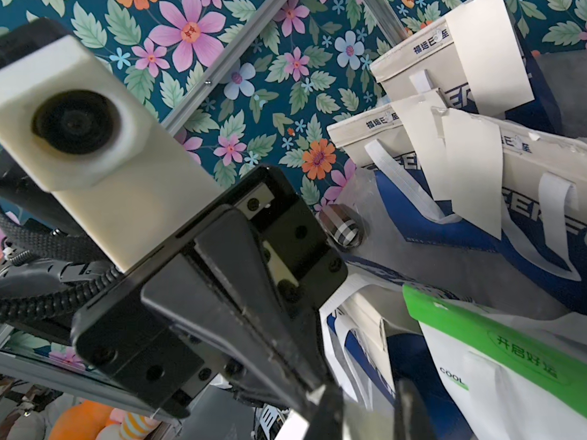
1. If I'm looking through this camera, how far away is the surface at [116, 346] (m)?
0.149 meters
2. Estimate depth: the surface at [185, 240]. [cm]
15.5 centimeters
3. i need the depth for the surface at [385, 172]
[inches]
19.6 inches
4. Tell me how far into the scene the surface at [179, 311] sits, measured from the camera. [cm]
13.3 centimeters
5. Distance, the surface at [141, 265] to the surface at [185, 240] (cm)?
2.0 centimeters
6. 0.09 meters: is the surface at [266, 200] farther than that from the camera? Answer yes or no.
yes
